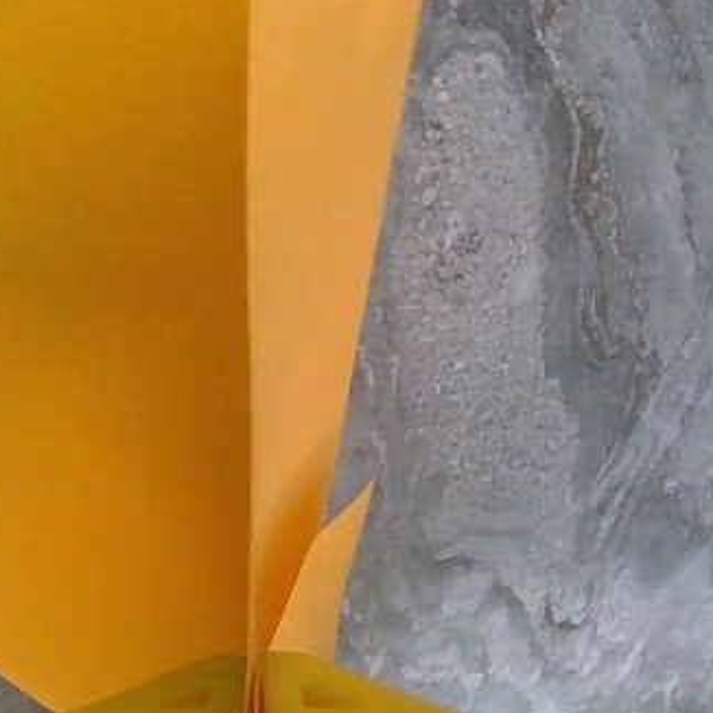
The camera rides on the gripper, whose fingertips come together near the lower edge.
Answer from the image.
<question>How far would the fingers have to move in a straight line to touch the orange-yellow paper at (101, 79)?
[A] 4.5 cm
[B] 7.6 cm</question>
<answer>B</answer>
